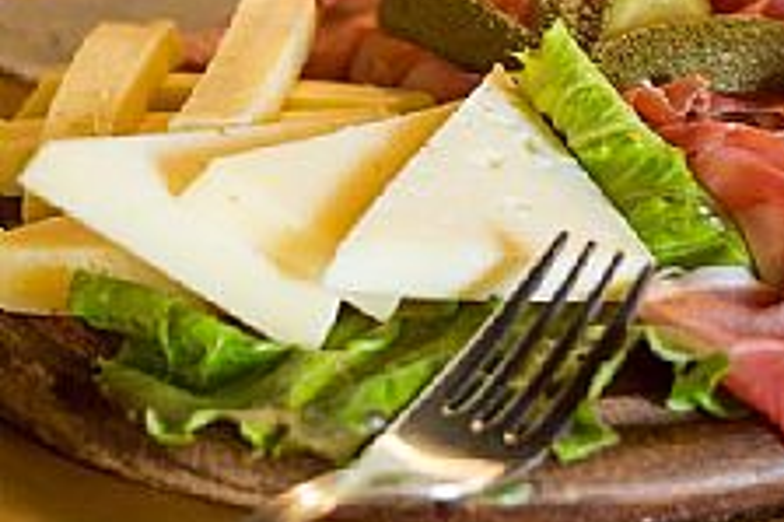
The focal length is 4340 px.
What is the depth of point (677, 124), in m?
1.008
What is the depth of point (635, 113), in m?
1.004
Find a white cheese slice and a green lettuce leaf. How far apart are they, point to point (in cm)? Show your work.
White cheese slice: at (477, 211), depth ≈ 96.8 cm
Green lettuce leaf: at (267, 373), depth ≈ 94.5 cm
Offset across the image ≈ 5.7 cm
Depth offset = 96.8 − 94.5 = 2.3 cm
Straight-line distance = √(offset across the image² + depth offset²) = √(5.7² + 2.3²) = 6.1 cm
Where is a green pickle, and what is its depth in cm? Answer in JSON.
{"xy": [722, 57], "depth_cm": 104.3}
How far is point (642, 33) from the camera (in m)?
1.050
